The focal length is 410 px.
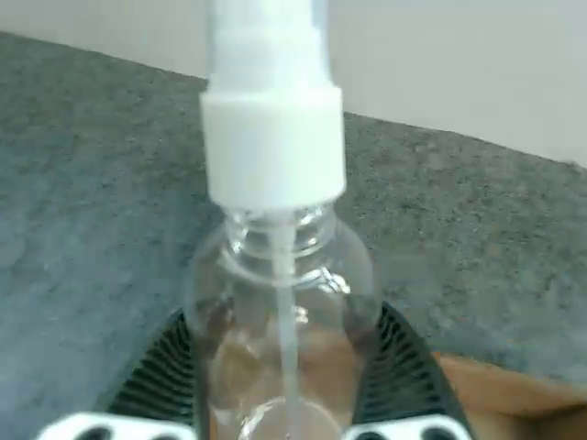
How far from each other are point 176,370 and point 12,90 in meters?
0.350

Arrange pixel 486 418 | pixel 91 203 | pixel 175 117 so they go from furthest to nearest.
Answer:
pixel 175 117 > pixel 91 203 > pixel 486 418

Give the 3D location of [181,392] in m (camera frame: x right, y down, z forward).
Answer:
(-0.024, 0.034, 0.082)

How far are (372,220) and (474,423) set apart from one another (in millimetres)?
118

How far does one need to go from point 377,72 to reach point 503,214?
121 millimetres

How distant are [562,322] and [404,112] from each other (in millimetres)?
162

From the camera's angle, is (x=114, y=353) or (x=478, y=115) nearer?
(x=114, y=353)

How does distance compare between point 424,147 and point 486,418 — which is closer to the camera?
point 486,418

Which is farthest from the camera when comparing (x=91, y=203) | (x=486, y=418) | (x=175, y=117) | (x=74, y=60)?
(x=74, y=60)

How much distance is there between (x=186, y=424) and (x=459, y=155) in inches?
9.92

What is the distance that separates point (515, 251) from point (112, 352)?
226 millimetres

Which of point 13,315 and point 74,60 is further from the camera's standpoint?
point 74,60

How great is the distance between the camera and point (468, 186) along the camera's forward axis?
0.867ft

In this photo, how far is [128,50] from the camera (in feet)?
1.124

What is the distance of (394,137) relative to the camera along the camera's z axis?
0.290 metres

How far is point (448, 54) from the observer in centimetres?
24.8

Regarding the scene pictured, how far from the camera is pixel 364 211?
0.840 ft

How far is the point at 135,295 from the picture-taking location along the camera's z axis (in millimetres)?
229

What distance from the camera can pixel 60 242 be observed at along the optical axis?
0.822ft

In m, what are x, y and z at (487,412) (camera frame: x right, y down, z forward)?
(0.083, 0.088, 0.189)

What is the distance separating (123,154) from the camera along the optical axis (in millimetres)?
289

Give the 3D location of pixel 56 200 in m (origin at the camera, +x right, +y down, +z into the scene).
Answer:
(-0.160, -0.013, 0.269)

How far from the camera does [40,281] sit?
0.775ft
